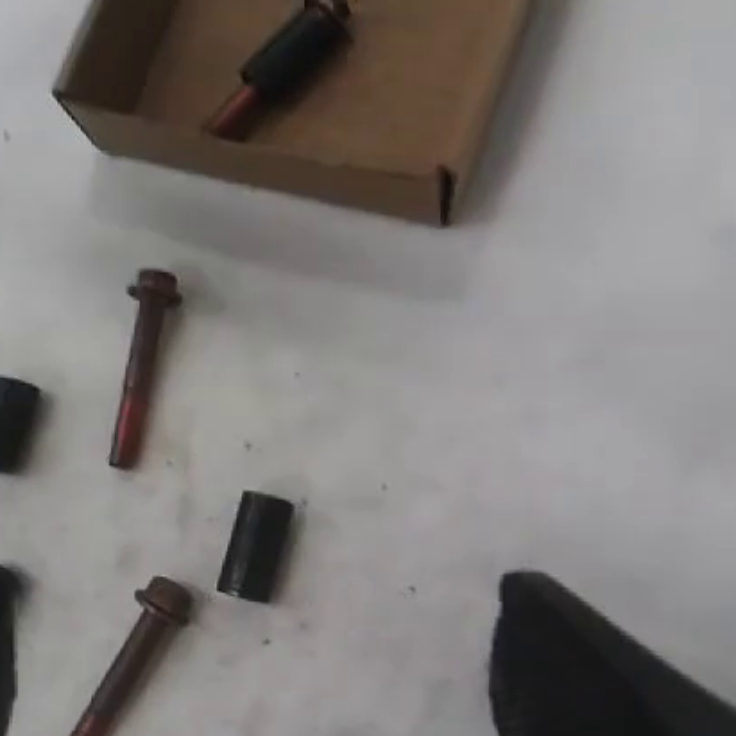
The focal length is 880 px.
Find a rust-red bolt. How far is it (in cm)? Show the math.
Location: (156, 290)
Edge pixels: (137, 459), (157, 270)
Apparent span = √((157 - 137)² + (459 - 270)²) = 190 px
Actual span ≈ 6.9 cm
Distance = focal length × actual span / apparent span = 880 × 6.9 / 190 = 32.0 cm
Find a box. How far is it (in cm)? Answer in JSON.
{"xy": [382, 135], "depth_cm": 33.3}
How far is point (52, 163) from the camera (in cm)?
36.8
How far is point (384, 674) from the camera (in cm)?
27.6
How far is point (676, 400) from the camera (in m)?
0.280
